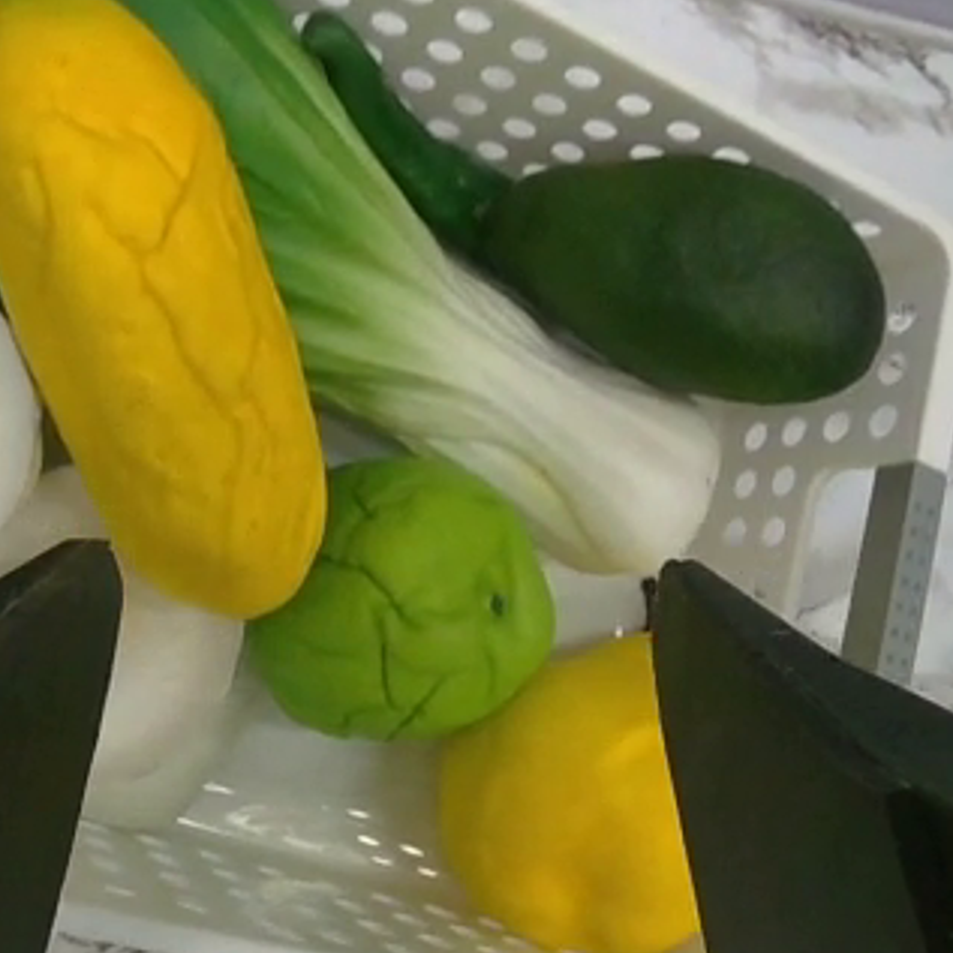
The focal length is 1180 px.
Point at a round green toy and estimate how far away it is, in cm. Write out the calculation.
Pixel: (422, 620)
Opposite edges: (349, 734), (483, 482)
Apparent span = sqrt((483 - 349)^2 + (734 - 482)^2) = 285 px
Actual span ≈ 6.3 cm
Depth = focal length * actual span / apparent span = 1180 * 6.3 / 285 = 26.1 cm
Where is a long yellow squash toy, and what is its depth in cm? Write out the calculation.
Pixel: (106, 193)
Opposite edges: (18, 339), (263, 256)
Apparent span = sqrt((263 - 18)^2 + (339 - 256)^2) = 259 px
Actual span ≈ 4.5 cm
Depth = focal length * actual span / apparent span = 1180 * 4.5 / 259 = 20.5 cm
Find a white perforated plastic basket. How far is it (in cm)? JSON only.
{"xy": [302, 864], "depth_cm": 28.2}
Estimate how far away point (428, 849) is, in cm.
30.3
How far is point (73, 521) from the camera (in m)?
0.23
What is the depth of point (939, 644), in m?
0.40
